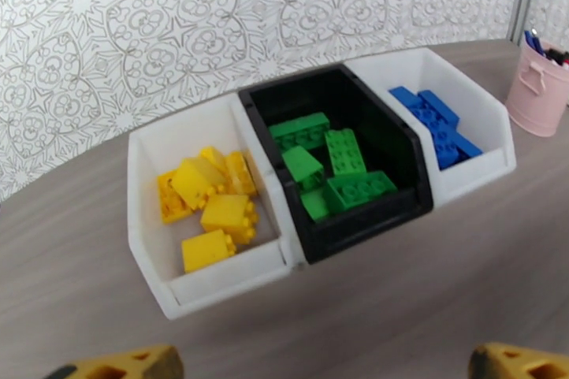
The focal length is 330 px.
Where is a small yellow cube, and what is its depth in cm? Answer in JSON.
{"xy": [229, 213], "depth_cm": 27.5}
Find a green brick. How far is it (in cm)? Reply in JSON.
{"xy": [346, 157], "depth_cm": 32.4}
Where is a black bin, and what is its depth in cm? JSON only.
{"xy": [332, 91], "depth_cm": 34.8}
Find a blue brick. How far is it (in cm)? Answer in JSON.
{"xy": [426, 95], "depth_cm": 36.8}
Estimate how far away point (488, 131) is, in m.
0.314
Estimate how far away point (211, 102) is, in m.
0.304
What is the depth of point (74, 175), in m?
0.376
